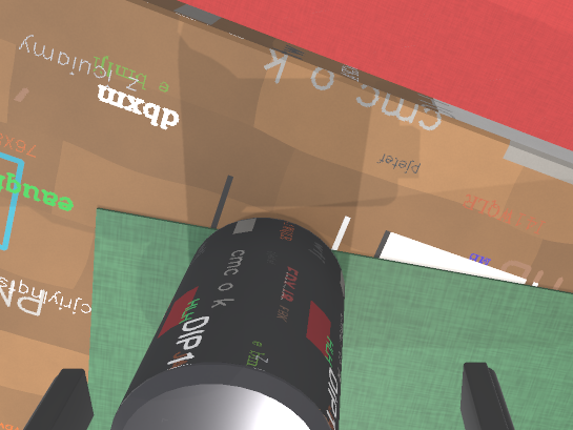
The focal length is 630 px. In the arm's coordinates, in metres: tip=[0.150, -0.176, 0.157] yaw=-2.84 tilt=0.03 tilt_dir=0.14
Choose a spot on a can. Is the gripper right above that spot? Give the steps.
Can: pixel (246, 338)
Where the gripper would land: (316, 168)
Offset right in the picture ≈ -0.017 m
Offset up in the picture ≈ -0.022 m
Picture right, in the arm's axes = (cos(yaw), sin(yaw)) = (cos(-2.84), sin(-2.84)) = (-0.955, -0.297)
Picture up, in the arm's axes = (-sin(yaw), cos(yaw)) = (0.297, -0.955)
Move = offset right * picture right + offset up * picture up = -0.017 * (-0.955, -0.297) + (-0.022) * (0.297, -0.955) = (0.010, 0.026) m
Target = tip + move = (0.150, -0.176) + (0.010, 0.026) = (0.160, -0.150) m
Length of the move = sqrt(0.010^2 + 0.026^2) = 0.028 m
Lined up (within 0.02 m)? 0.028 >= 0.02, so no
